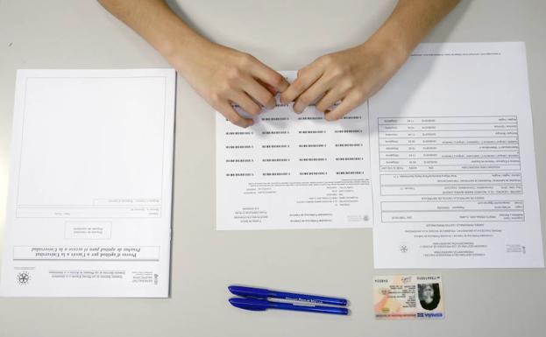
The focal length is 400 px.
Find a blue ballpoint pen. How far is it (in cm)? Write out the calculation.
Location: (283, 295)
Edge pixels: (228, 288), (346, 302)
Size in pixels = √((346 - 228)² + (302 - 288)²) = 119 px
True size ≈ 14.6 cm
Distance from the camera = focal length × true size / size in pixels = 400 × 14.6 / 119 = 49.1 cm
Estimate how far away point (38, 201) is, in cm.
51.5
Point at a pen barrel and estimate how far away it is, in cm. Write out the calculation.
Location: (308, 298)
Edge pixels: (269, 293), (346, 302)
Size in pixels = √((346 - 269)² + (302 - 293)²) = 78 px
True size ≈ 9.5 cm
Distance from the camera = focal length × true size / size in pixels = 400 × 9.5 / 78 = 48.7 cm
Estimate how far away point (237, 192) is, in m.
0.518
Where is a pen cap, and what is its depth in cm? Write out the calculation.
Location: (249, 291)
Edge pixels: (228, 288), (268, 294)
Size in pixels = √((268 - 228)² + (294 - 288)²) = 40 px
True size ≈ 5.0 cm
Distance from the camera = focal length × true size / size in pixels = 400 × 5.0 / 40 = 50.0 cm
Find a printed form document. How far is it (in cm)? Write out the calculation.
Location: (294, 170)
Edge pixels: (216, 175), (369, 166)
Size in pixels = √((369 - 216)² + (175 - 166)²) = 153 px
True size ≈ 19.8 cm
Distance from the camera = focal length × true size / size in pixels = 400 × 19.8 / 153 = 51.8 cm
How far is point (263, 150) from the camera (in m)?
0.523
